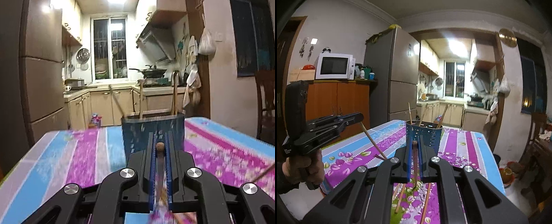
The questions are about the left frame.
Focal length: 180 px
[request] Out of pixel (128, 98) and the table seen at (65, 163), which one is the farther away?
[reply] pixel (128, 98)
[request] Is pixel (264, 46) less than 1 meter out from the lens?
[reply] no
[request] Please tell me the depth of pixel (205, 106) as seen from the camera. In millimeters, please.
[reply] 1722 millimeters
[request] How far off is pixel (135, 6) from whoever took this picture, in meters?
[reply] 3.116 meters
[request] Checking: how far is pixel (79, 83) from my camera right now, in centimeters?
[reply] 307.9 centimeters
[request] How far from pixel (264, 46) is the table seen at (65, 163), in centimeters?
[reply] 242.2 centimeters
